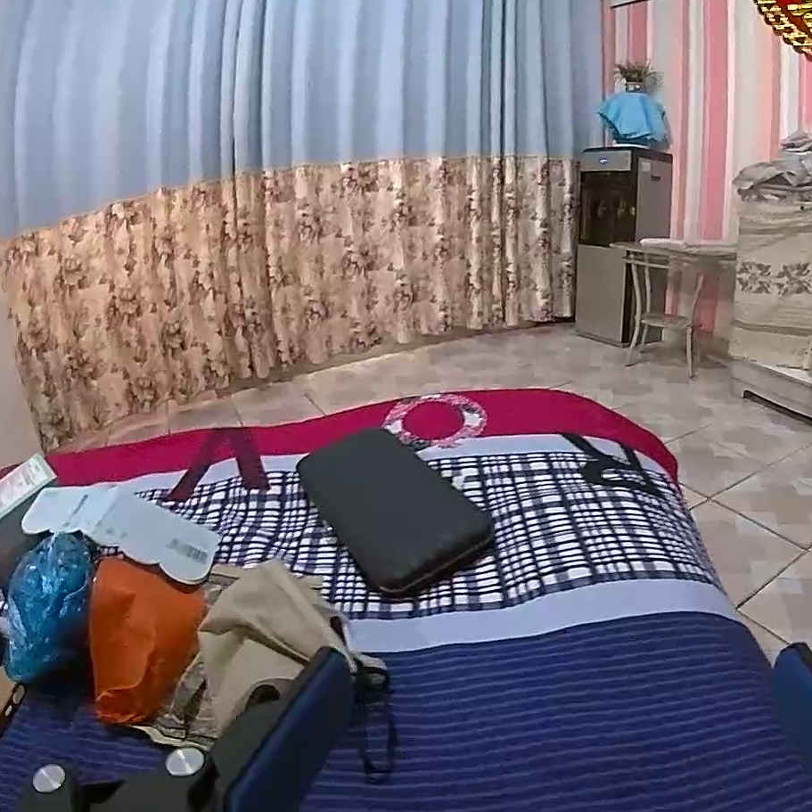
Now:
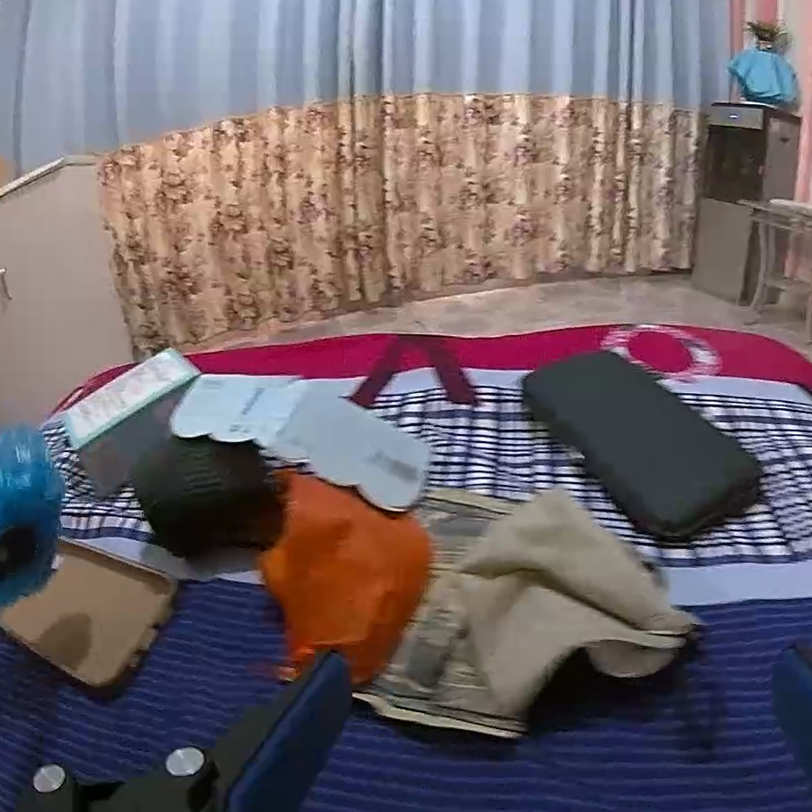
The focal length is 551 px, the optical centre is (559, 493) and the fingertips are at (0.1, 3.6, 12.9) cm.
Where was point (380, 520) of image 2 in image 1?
[168, 593]
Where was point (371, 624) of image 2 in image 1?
[145, 674]
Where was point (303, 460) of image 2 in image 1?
[117, 545]
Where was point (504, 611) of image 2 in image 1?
[228, 659]
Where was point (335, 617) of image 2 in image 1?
[122, 670]
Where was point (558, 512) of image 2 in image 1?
[266, 579]
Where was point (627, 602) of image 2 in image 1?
[308, 650]
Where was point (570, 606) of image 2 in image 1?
[270, 654]
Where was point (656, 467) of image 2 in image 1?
[389, 531]
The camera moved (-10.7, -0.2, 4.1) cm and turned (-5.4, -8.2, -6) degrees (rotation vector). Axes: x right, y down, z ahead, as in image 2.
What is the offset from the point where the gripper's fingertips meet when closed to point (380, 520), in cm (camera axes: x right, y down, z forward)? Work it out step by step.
Match in image 1: (168, 593)
Lens distortion: too large to triangulate
Depth ≈ 22.0 cm
Right of the camera ≈ -7.4 cm
Down from the camera ≈ 1.2 cm
From the fingertips = (right, down, depth) − fingertips = (-7.4, 1.2, 22.0) − (0.1, 3.6, 12.9) = (-7.5, -2.4, 9.1) cm
Would closing now pinch that exact spot? no
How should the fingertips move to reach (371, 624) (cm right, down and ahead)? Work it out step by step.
Match in image 1: (145, 674)
Lens distortion: too large to triangulate
Depth ≈ 19.2 cm
Right of the camera ≈ -7.0 cm
Down from the camera ≈ 4.9 cm
From the fingertips = (right, down, depth) − fingertips = (-7.0, 4.9, 19.2) − (0.1, 3.6, 12.9) = (-7.1, 1.3, 6.3) cm
Would closing now pinch that exact spot? no
